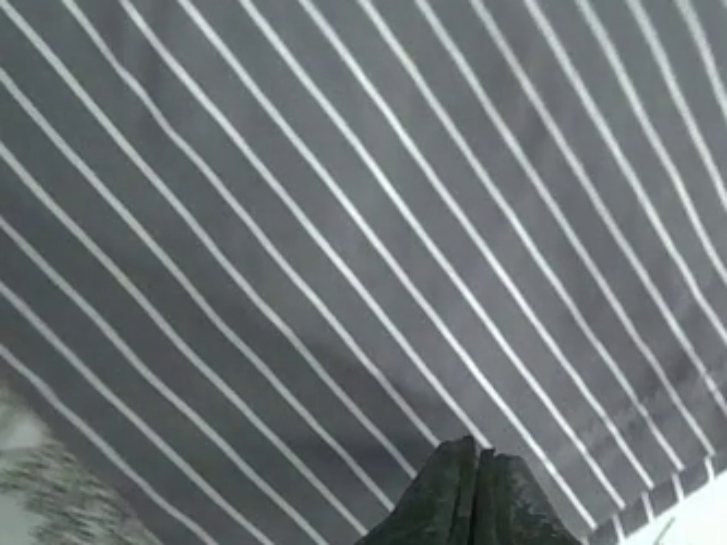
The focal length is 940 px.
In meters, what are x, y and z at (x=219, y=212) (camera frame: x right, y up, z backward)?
(-0.020, 0.008, -0.141)

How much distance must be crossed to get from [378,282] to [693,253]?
54 mm

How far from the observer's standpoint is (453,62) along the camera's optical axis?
140 millimetres

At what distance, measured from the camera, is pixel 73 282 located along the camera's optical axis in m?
0.140

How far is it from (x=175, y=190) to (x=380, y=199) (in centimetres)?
2.9

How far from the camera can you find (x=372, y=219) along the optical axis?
0.145m

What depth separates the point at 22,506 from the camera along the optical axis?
149 mm

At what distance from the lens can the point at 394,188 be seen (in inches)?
5.67

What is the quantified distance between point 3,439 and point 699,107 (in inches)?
4.67

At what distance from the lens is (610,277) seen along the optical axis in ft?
0.505

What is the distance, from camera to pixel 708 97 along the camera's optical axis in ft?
0.484

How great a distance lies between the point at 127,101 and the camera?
13.5 cm

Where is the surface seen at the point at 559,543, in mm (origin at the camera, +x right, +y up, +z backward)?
(21, -29, -96)

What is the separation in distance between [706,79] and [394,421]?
0.246ft

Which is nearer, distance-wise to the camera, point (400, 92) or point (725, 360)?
point (400, 92)

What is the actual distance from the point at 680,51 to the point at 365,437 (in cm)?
8.0

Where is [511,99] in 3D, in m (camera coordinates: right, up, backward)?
(0.023, 0.026, -0.143)

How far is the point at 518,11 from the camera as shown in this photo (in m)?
0.140
